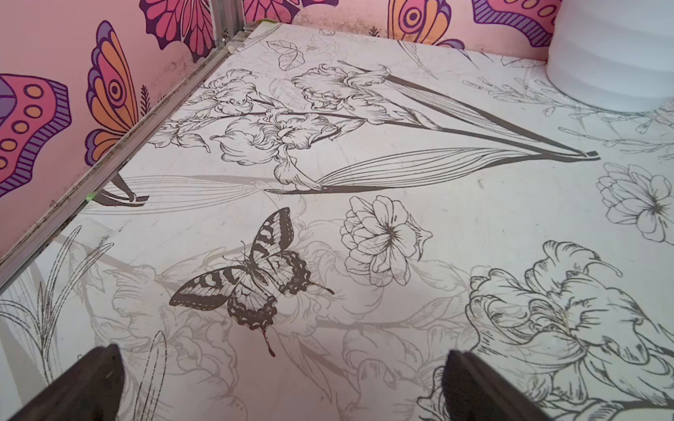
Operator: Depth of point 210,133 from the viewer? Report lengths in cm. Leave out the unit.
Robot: 28.2
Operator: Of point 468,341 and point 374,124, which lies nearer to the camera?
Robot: point 468,341
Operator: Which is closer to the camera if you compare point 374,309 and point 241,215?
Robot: point 374,309
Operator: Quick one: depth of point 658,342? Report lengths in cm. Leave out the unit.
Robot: 20.6
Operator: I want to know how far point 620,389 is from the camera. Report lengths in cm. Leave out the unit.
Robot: 19.1
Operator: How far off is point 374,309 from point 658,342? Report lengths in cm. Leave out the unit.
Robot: 13.9
